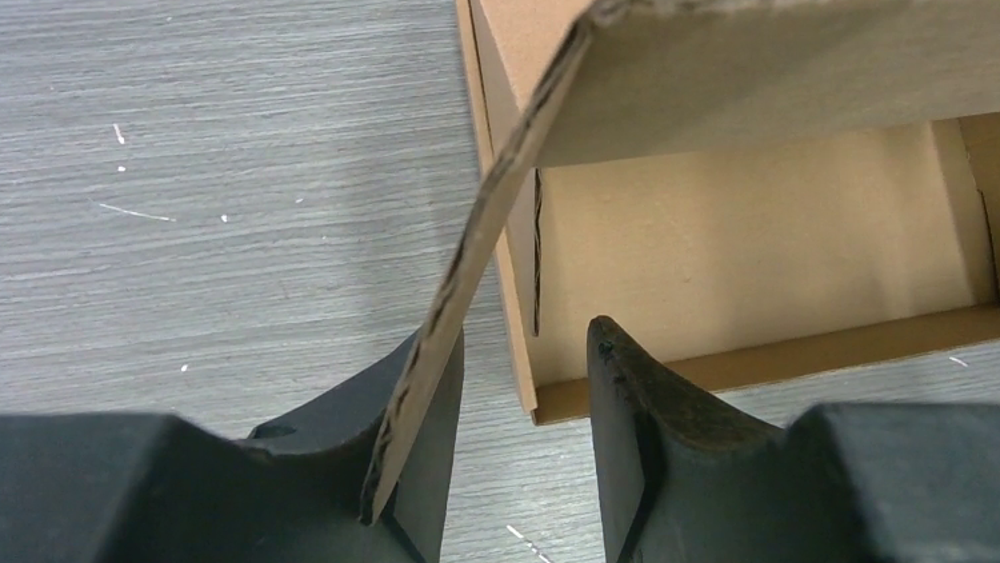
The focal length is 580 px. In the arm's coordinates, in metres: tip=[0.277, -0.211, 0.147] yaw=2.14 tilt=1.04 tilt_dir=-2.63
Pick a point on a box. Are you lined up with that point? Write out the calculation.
Box: at (750, 240)
Where the gripper would land if it went straight down: (508, 336)
Offset right in the image ≈ 0.124 m
Offset up in the image ≈ 0.049 m
Image right, in the arm's axes = (cos(yaw), sin(yaw)) = (cos(2.14), sin(2.14)) = (-0.539, 0.842)
Image up, in the arm's axes = (-sin(yaw), cos(yaw)) = (-0.842, -0.539)
Move = offset right · image right + offset up · image up = 0.124 · (-0.539, 0.842) + 0.049 · (-0.842, -0.539) = (-0.108, 0.078) m
New position = tip + move = (0.277, -0.211) + (-0.108, 0.078) = (0.169, -0.133) m
Distance to move = √((-0.108)² + 0.078²) = 0.133 m
Lined up (within 0.02 m)? 0.133 ≥ 0.02, so no
